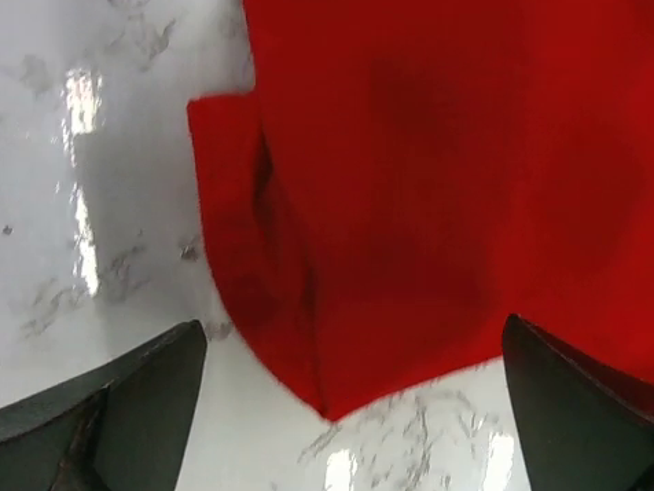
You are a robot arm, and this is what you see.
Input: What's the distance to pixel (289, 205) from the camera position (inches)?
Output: Roughly 5.8 in
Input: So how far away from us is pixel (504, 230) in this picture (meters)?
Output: Roughly 0.160 m
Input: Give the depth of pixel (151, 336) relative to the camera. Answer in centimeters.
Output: Roughly 15.5 cm
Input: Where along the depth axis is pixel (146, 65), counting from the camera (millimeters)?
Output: Roughly 136 mm
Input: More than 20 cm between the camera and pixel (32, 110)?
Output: No
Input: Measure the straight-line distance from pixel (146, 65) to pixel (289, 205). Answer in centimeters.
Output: Roughly 4.9 cm
